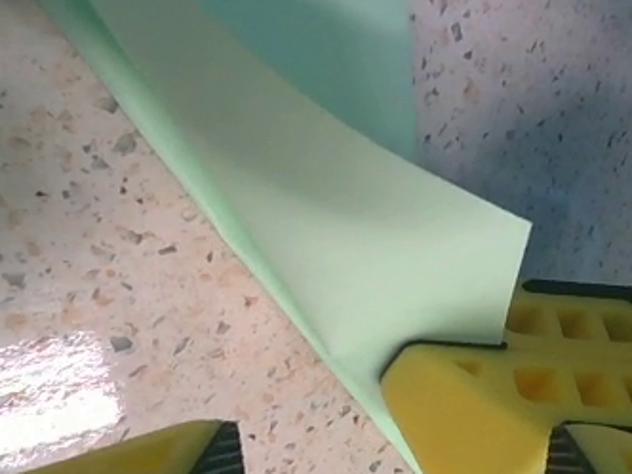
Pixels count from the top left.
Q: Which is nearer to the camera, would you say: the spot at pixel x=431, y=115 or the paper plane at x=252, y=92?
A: the paper plane at x=252, y=92
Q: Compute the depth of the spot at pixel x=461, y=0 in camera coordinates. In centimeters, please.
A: 16.4 cm
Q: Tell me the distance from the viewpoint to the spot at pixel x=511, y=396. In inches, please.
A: 5.7 in
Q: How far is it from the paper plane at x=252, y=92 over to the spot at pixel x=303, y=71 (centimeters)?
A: 2.1 cm
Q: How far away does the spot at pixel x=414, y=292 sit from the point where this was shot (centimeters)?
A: 14.8 cm
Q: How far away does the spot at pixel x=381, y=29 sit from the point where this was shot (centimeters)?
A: 14.9 cm
